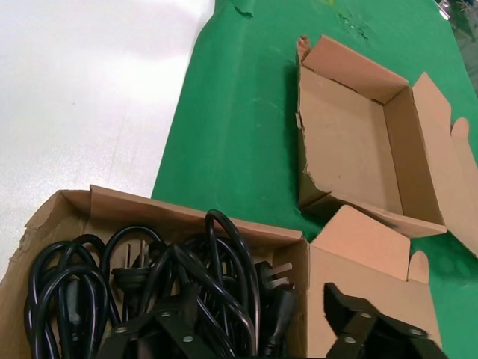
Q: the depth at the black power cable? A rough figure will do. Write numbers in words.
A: Nineteen centimetres.
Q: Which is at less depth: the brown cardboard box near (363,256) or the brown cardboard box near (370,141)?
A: The brown cardboard box near (363,256).
